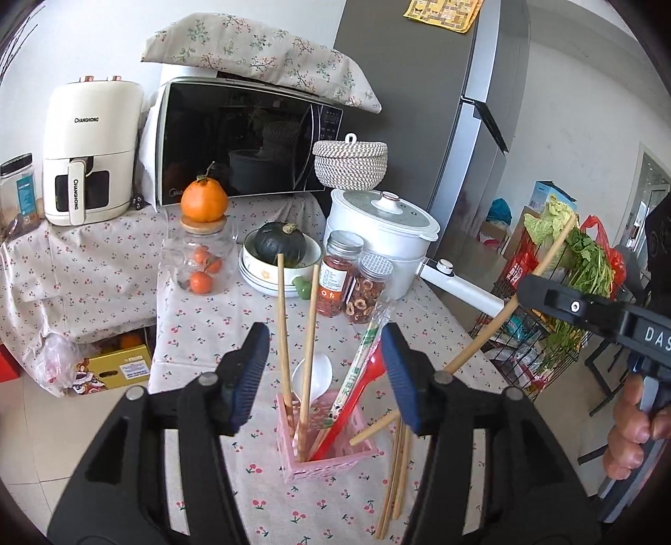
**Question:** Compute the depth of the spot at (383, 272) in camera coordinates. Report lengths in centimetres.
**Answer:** 40.9

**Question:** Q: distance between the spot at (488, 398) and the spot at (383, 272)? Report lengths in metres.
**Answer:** 0.347

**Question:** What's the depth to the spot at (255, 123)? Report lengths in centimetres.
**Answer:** 47.2

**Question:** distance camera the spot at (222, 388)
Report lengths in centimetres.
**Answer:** 7.2

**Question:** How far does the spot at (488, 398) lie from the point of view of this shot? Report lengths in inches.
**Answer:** 2.6

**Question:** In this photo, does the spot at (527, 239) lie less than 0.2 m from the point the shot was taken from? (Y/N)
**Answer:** N

